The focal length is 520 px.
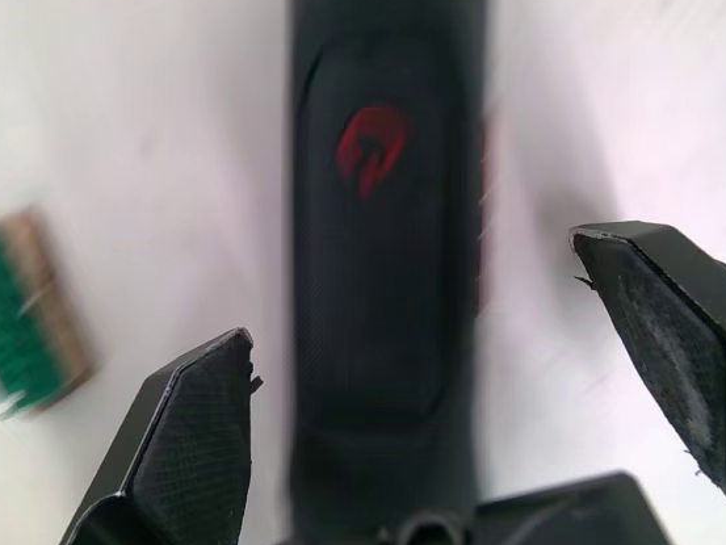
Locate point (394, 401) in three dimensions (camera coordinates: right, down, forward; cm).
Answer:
(0.6, 2.4, 9.4)

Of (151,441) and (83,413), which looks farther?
(83,413)

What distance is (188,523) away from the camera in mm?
71

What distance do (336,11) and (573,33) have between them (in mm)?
46

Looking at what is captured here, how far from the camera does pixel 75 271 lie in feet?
0.374

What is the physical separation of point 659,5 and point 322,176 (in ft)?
0.237

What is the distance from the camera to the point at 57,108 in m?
0.112

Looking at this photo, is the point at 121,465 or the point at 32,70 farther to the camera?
the point at 32,70

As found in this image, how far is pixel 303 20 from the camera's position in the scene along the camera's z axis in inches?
3.62

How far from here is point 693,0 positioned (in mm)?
96

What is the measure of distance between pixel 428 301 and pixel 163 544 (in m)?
0.055

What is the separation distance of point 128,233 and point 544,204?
0.289 feet

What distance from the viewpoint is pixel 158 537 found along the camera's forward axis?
0.066 m

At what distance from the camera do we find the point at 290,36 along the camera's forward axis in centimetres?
10.4

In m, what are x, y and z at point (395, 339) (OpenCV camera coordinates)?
(0.006, 0.012, 0.093)

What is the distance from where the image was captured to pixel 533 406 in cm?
10.4

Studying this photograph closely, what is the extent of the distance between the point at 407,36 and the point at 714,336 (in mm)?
64

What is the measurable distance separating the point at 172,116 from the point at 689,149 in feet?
0.344

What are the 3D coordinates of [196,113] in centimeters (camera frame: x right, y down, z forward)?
(-3.5, -3.4, 10.9)

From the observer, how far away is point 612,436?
102 mm

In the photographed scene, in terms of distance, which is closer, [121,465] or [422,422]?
[121,465]
